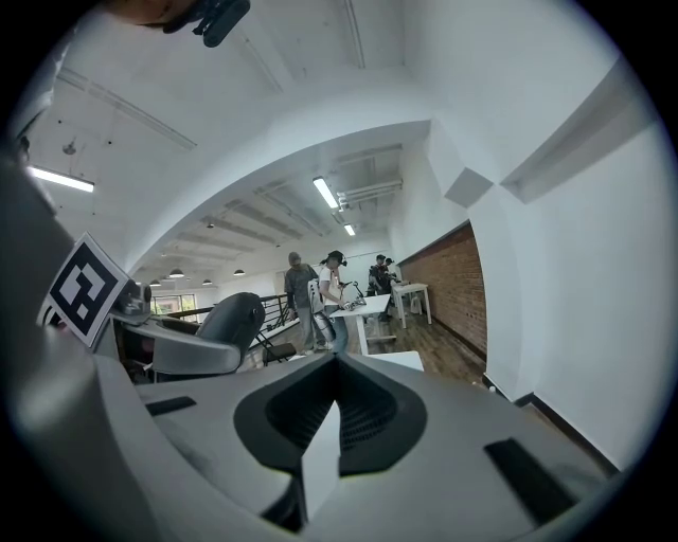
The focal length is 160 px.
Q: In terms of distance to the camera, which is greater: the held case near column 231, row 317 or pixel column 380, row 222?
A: Pixel column 380, row 222 sits farther back.
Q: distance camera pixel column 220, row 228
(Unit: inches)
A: Depth: 108.8in.
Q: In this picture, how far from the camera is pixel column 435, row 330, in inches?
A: Around 78.5in.
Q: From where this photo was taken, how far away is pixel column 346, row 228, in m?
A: It's roughly 3.800m from the lens.
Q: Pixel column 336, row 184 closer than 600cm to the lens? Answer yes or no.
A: Yes
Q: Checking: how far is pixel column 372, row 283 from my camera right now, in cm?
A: Looks like 313.7cm.
